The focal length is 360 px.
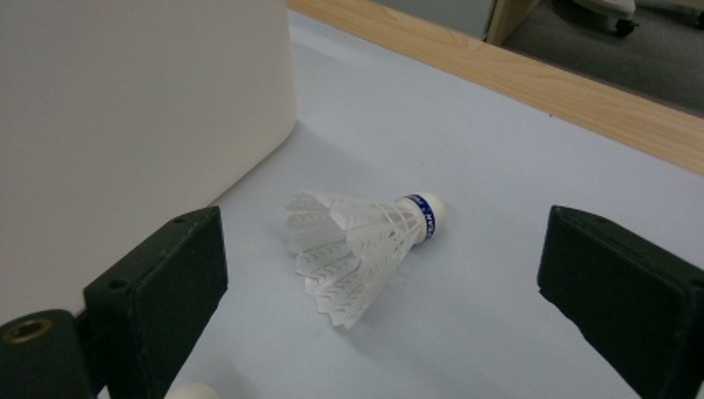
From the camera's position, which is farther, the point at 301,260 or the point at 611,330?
the point at 301,260

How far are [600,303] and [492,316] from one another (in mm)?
105

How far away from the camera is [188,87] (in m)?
0.156

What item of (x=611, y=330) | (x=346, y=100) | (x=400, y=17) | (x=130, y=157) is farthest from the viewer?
(x=400, y=17)

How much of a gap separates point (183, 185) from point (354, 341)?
116mm

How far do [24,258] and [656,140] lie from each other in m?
0.386

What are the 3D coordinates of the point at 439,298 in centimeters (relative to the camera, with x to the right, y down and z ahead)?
(4.4, 5.0, 18.1)

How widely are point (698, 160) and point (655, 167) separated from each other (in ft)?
0.201

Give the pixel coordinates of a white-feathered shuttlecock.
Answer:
[357,241]

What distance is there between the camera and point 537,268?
0.189 metres

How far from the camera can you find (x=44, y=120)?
0.117 m

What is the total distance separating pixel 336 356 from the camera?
0.542 feet

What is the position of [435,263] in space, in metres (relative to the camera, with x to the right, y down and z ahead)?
(0.045, 0.034, 0.192)

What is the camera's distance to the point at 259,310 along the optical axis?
0.179 m

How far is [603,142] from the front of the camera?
0.797ft

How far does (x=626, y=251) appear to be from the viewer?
72 millimetres

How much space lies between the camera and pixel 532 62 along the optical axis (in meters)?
0.334

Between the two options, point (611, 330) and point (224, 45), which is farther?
point (224, 45)
